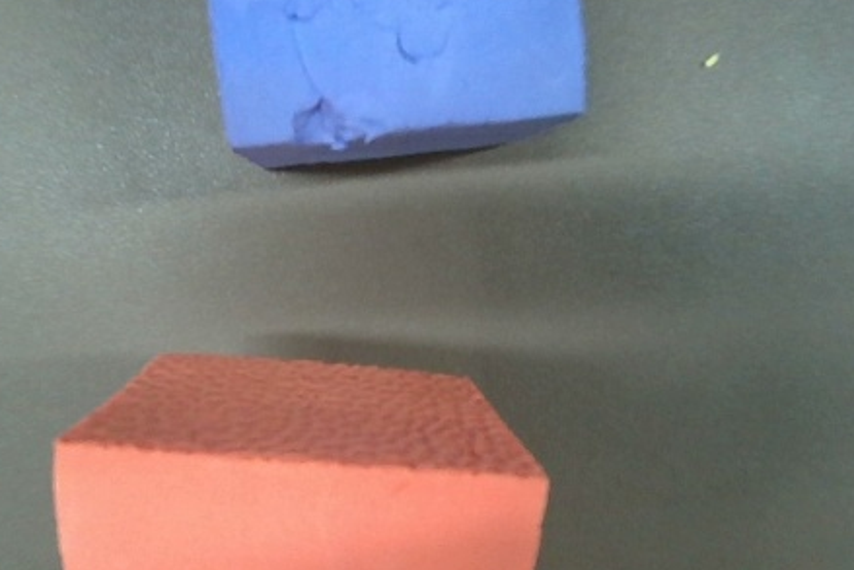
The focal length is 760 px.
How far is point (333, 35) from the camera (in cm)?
12.5
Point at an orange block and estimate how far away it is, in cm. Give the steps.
Location: (298, 541)
Edge pixels: (65, 564), (538, 547)
Apparent span = √((538 - 65)² + (564 - 547)²) = 473 px
Actual span ≈ 6.0 cm
Depth = focal length × actual span / apparent span = 760 × 6.0 / 473 = 9.6 cm
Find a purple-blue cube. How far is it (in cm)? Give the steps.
Location: (380, 34)
Edge pixels: (214, 39), (581, 12)
Apparent span = √((581 - 214)² + (39 - 12)²) = 368 px
Actual span ≈ 6.1 cm
Depth = focal length × actual span / apparent span = 760 × 6.1 / 368 = 12.6 cm
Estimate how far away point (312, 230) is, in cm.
18.8
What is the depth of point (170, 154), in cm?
18.4
